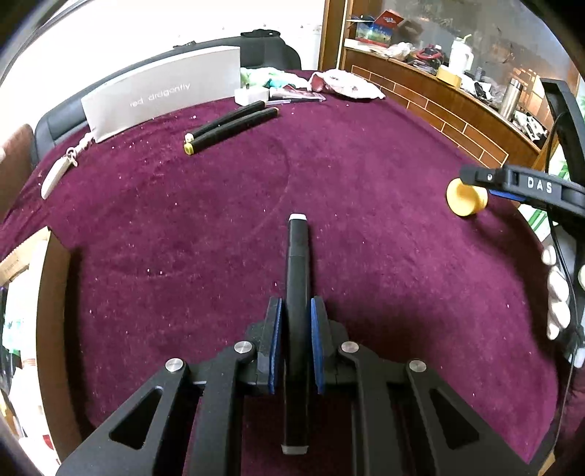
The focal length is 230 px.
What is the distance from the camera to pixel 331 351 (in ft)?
0.238

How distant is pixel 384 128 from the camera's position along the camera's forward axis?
0.954 feet

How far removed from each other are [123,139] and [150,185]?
0.180 m

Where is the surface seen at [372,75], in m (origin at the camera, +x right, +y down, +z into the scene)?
(0.406, -0.884, 0.844)

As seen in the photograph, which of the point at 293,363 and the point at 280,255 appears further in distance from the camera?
the point at 280,255

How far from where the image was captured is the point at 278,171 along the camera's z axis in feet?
0.665

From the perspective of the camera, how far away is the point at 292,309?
4.38 inches

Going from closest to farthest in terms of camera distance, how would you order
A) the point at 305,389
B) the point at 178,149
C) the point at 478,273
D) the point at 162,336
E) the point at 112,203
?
the point at 305,389
the point at 162,336
the point at 478,273
the point at 112,203
the point at 178,149

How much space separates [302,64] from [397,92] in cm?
89.9

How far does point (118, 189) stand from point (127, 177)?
0.020 meters

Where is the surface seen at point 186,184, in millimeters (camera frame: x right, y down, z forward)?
(-100, -59, 187)

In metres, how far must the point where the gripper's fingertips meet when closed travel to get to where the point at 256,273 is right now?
0.032

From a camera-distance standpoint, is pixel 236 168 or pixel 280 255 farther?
pixel 236 168

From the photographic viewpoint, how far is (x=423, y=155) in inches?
10.02

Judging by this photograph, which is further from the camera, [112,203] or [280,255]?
[112,203]

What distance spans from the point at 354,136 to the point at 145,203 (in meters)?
0.257

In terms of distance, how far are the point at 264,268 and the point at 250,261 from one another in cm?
1.1

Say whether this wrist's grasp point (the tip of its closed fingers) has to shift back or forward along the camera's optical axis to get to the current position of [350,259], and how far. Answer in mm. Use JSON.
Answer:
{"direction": "forward", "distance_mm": 21}

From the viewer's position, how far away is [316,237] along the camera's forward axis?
16.1 cm

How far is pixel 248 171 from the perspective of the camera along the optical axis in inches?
7.93

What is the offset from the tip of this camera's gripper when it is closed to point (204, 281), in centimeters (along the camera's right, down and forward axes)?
(-5.6, -1.3, 0.4)

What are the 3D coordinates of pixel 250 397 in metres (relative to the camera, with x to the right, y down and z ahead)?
(-0.023, 0.078, 0.098)

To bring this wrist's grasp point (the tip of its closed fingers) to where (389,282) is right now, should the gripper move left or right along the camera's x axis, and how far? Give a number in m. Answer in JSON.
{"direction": "right", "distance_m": 0.066}

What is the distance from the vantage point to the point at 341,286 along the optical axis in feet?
0.457

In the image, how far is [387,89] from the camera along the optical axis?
2.656 feet

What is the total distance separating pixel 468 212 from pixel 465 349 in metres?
0.137

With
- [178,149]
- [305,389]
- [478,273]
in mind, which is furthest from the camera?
[178,149]
